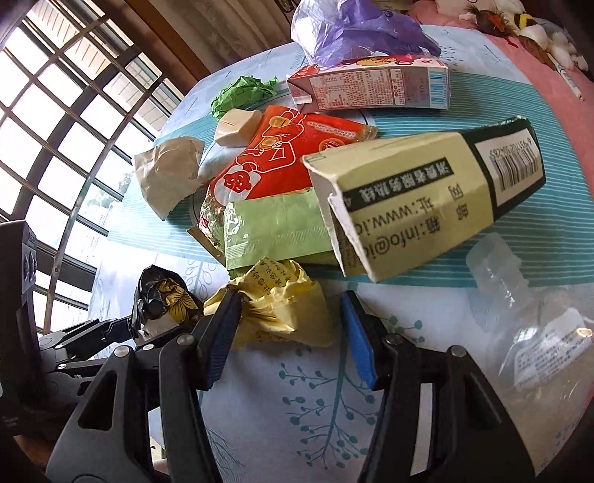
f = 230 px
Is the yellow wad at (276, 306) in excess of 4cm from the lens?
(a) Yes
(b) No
(a)
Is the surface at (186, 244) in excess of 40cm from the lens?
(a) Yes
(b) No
(b)
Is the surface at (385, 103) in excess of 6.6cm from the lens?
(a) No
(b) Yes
(b)
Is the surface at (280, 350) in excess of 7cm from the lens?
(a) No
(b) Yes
(b)
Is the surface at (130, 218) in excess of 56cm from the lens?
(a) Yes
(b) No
(b)
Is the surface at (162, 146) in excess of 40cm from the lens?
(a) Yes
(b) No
(b)
